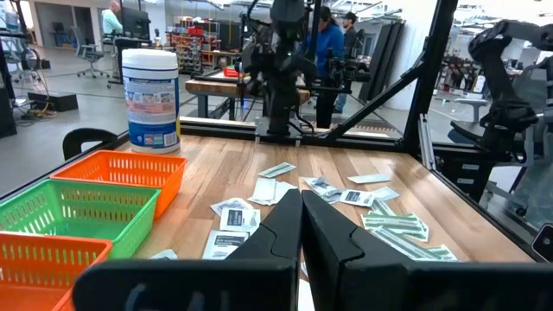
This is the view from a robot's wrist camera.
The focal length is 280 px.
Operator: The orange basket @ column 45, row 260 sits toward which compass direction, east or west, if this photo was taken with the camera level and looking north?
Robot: West
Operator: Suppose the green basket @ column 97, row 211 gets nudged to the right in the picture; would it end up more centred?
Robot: Yes
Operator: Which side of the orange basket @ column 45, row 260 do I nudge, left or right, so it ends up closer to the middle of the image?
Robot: Left
